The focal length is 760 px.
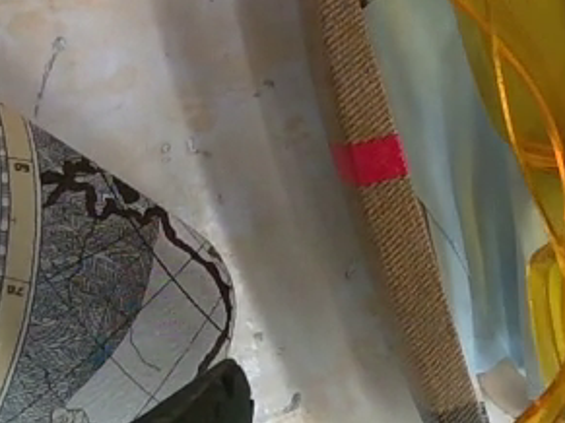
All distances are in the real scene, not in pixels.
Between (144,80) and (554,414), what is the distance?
0.13m

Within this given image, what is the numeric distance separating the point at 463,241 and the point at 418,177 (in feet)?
0.08

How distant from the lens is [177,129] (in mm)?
203

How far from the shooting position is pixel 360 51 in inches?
6.46

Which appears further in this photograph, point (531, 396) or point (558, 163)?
point (531, 396)

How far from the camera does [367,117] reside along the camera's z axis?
16.6cm

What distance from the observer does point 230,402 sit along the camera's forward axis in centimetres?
13.5

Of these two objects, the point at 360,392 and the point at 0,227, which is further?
the point at 360,392

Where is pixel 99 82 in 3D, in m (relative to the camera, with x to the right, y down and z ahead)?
(-0.043, -0.030, 0.195)

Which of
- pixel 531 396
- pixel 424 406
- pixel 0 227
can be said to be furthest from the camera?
pixel 531 396

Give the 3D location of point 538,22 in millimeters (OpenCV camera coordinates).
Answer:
(52, -39, 152)

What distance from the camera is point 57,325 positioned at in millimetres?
154

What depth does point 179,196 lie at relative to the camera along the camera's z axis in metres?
0.20

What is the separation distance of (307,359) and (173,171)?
6.5cm

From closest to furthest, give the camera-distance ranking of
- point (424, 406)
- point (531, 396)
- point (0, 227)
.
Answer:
point (0, 227) < point (424, 406) < point (531, 396)

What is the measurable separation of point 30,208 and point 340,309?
99mm

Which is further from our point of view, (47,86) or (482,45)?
(47,86)

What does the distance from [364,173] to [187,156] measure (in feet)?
0.18

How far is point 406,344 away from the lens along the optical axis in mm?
180

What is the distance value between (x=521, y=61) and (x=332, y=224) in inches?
3.31

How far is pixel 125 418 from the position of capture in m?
0.16

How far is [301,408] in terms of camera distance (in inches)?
8.60

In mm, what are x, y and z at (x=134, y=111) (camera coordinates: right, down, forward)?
(-35, -24, 198)
